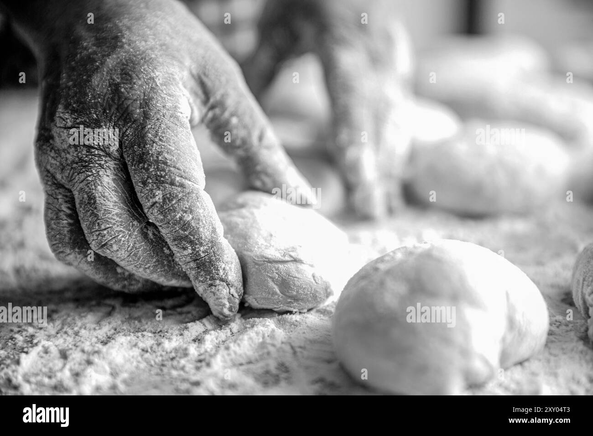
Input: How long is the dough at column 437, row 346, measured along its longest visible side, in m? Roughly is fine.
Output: 0.08 meters.
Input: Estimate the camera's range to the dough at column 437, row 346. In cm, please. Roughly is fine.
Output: 30 centimeters.
